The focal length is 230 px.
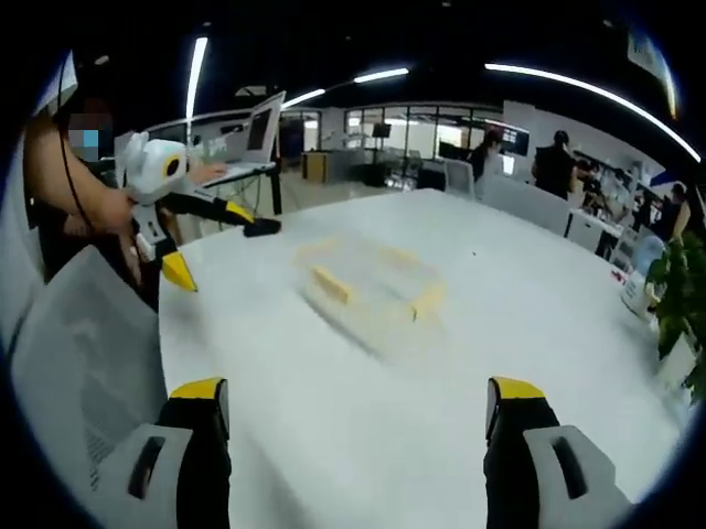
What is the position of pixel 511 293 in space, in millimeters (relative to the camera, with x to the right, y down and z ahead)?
(278, 41, 353)

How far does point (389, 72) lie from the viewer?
3.502m

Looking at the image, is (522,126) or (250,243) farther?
(522,126)

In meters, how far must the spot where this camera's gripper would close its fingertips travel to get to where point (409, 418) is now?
0.105

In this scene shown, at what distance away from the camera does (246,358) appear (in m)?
0.233

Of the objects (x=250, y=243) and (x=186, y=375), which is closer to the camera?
(x=186, y=375)

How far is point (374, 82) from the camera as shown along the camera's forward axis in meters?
4.542

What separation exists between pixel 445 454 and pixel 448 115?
607.2cm

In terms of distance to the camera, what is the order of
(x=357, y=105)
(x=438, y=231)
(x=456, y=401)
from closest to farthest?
(x=456, y=401)
(x=438, y=231)
(x=357, y=105)

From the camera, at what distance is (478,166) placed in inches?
72.93

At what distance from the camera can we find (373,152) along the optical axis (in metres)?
4.825

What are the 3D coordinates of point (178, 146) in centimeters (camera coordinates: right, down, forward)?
(-21.1, -14.8, 18.6)

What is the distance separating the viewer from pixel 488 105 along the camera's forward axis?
147.35 inches

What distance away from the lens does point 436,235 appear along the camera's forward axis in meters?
0.562

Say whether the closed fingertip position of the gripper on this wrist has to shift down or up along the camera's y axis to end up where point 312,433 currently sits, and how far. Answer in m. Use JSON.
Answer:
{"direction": "down", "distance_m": 0.088}

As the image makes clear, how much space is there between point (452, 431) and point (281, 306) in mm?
264

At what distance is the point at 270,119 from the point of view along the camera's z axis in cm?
60.9

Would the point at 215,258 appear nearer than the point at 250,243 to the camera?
Yes

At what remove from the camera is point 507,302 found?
331 mm

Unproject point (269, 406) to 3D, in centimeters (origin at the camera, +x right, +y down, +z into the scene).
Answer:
(-8.3, 13.0, 18.6)

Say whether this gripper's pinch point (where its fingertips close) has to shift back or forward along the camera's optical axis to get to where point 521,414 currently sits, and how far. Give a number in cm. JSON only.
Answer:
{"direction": "back", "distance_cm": 6.7}

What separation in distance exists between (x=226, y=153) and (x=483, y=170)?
542.1 centimetres

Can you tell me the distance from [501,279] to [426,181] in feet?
13.738

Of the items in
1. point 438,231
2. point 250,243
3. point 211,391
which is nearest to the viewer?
point 211,391

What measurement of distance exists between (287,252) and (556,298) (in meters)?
0.557

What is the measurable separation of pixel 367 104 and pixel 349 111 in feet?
1.735

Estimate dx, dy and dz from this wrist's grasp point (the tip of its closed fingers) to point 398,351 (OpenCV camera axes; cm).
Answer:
(3.7, 3.7, 12.8)
